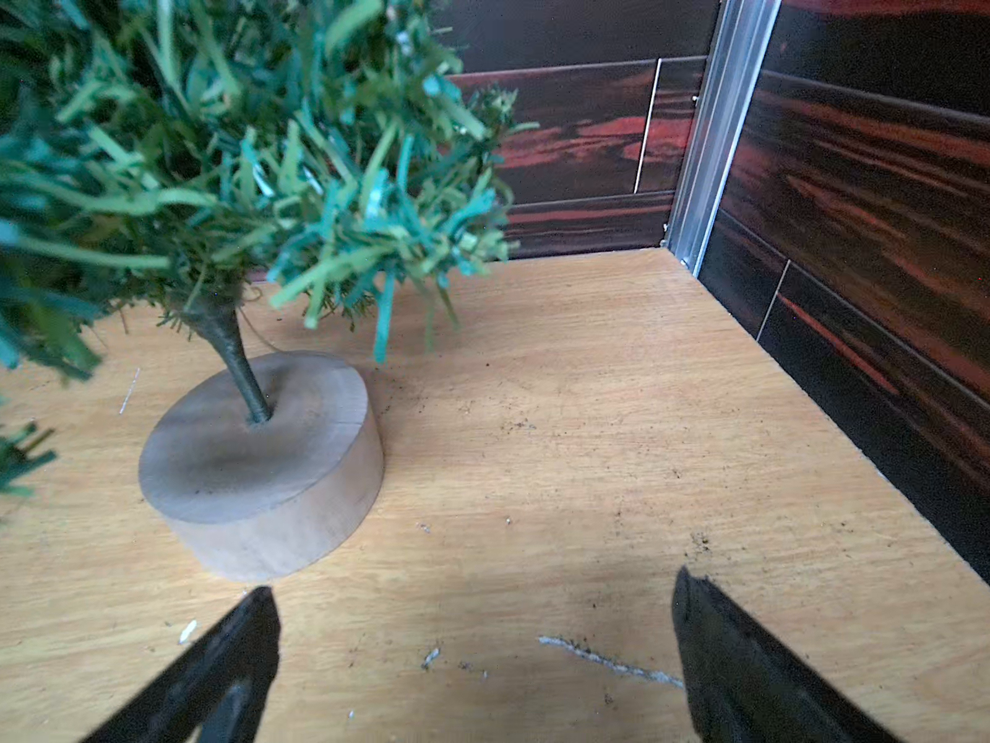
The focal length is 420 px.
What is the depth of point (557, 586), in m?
0.19
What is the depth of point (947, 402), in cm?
24.2
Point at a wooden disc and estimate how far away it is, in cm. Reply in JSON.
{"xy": [260, 493], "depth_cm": 17.9}
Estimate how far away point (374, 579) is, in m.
0.20
